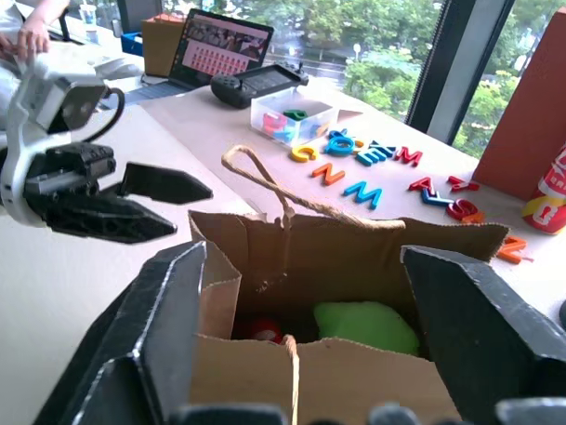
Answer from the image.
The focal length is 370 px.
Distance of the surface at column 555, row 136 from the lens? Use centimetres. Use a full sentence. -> Seen from the camera, the surface at column 555, row 136 lies at a depth of 49.6 cm.
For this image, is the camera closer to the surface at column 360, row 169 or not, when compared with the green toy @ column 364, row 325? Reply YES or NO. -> NO
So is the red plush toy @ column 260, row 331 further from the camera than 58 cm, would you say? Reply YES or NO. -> NO
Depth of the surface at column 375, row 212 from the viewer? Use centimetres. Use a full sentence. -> From where the picture was taken, the surface at column 375, row 212 is about 50.6 cm away.
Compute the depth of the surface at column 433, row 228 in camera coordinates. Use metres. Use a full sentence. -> The camera sees the surface at column 433, row 228 at a depth of 0.253 m.
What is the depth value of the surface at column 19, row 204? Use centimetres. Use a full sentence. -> The depth of the surface at column 19, row 204 is 23.7 cm.
